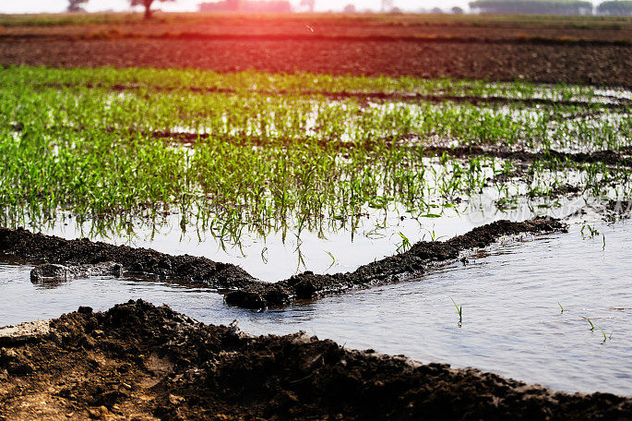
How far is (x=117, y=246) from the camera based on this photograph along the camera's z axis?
589 centimetres

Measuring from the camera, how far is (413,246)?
225 inches

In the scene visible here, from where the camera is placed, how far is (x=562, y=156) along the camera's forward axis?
31.3 ft

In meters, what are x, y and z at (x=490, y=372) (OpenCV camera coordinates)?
(0.80, 0.74, 3.20)

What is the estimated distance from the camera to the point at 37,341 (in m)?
3.72

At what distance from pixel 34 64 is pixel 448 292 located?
26.0 m

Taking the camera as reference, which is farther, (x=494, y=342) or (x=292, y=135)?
(x=292, y=135)

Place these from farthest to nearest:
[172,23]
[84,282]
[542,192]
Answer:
[172,23] > [542,192] > [84,282]

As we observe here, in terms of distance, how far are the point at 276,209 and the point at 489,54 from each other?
20739 millimetres

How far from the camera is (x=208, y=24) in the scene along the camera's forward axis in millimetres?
48642

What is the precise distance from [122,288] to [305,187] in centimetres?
265

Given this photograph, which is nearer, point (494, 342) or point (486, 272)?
point (494, 342)

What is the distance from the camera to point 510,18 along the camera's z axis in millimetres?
60068

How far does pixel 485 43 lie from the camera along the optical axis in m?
30.0

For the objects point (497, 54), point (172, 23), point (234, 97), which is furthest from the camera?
point (172, 23)

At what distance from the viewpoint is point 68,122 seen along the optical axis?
472 inches

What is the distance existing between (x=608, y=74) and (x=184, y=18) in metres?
47.1

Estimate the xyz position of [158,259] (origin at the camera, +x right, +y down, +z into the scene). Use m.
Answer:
(-1.24, 0.39, 5.44)

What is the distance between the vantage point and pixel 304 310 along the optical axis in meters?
4.56

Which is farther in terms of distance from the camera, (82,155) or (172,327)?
(82,155)

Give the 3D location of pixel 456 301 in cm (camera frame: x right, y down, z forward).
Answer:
(93, 60, 464)

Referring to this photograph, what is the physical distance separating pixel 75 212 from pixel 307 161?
2.72 m

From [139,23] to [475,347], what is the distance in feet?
175
